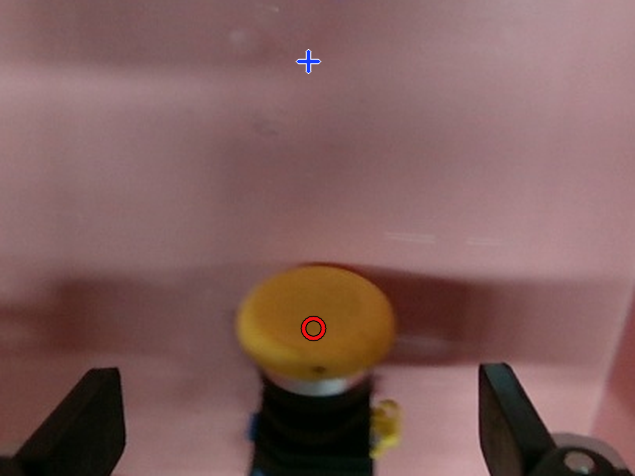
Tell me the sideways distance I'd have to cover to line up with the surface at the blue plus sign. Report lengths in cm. Right by 0.3 centimetres
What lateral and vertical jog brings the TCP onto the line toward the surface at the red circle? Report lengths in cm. Right by 0.4 centimetres and up by 1.8 centimetres
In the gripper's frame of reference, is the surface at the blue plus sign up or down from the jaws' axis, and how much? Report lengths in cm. Up by 8.4 centimetres
